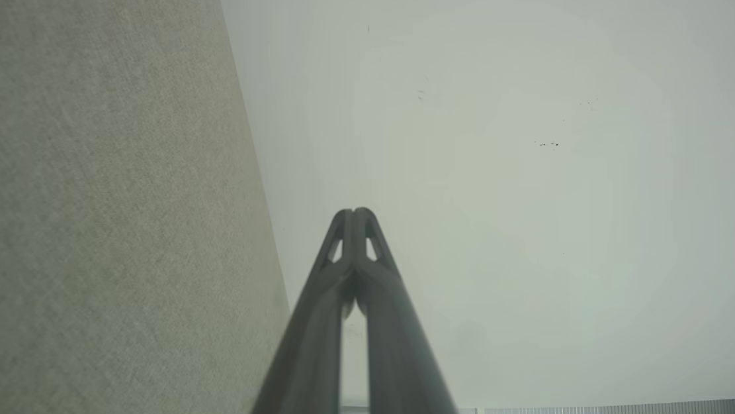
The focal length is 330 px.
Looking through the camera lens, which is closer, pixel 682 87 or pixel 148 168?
pixel 148 168

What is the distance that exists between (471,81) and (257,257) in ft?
1.443

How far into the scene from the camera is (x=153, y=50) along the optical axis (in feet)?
0.663

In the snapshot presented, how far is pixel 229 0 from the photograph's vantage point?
46.6 cm

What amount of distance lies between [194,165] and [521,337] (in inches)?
38.02

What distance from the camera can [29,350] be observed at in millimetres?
131

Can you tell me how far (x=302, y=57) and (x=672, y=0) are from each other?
588 mm

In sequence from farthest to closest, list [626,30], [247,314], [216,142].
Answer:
[626,30] > [247,314] > [216,142]

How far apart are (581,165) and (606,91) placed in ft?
0.496

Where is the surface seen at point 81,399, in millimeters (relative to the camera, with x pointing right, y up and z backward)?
(-142, -96, -157)

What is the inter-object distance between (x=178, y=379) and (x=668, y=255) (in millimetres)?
1024

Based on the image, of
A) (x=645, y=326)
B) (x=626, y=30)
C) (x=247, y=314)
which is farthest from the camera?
(x=645, y=326)

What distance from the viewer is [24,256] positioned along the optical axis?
128mm

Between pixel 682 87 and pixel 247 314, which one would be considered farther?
pixel 682 87

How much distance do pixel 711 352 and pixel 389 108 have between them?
1154 millimetres

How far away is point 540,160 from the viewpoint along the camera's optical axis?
63.9cm

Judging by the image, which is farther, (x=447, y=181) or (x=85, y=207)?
(x=447, y=181)

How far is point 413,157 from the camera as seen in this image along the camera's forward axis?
629 mm

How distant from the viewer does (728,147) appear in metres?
0.612

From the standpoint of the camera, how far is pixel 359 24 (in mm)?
490

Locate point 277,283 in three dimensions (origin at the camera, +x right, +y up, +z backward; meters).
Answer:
(-0.129, -0.109, -0.471)

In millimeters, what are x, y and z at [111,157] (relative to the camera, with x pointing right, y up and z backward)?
(-138, 26, -171)

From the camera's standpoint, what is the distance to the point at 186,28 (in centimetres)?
24.0
